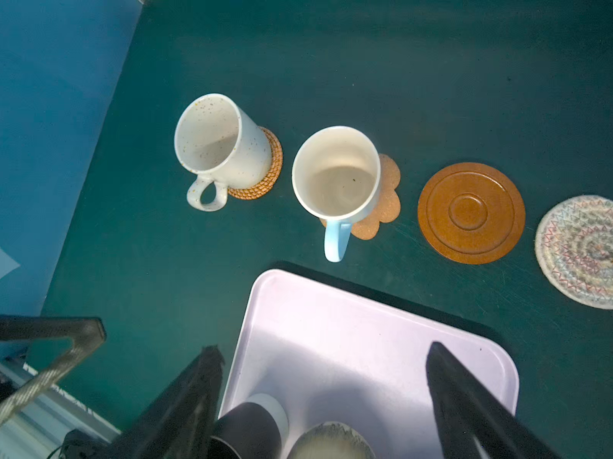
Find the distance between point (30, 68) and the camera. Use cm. 39.5 centimetres
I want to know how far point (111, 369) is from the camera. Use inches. 16.8 inches
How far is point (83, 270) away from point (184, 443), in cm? 51.9 centimetres
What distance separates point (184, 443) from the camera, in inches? 3.2 inches
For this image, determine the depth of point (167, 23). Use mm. 477 millimetres
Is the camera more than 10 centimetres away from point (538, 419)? yes
